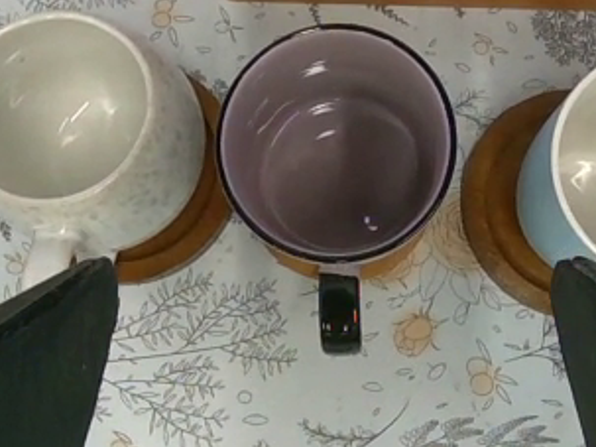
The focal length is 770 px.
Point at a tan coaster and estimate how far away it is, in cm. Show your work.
Position in the image: (512, 262)
Endpoints: (504, 289), (517, 104)
Apparent size = sqrt((517 - 504)^2 + (289 - 104)^2) = 185 px
Real size ≈ 8.8 cm
Depth = focal length * real size / apparent size = 770 * 8.8 / 185 = 36.6 cm
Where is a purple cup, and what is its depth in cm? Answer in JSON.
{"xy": [337, 134], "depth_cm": 36.5}
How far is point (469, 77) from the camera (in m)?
0.385
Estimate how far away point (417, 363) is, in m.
0.358
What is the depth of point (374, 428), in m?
0.352
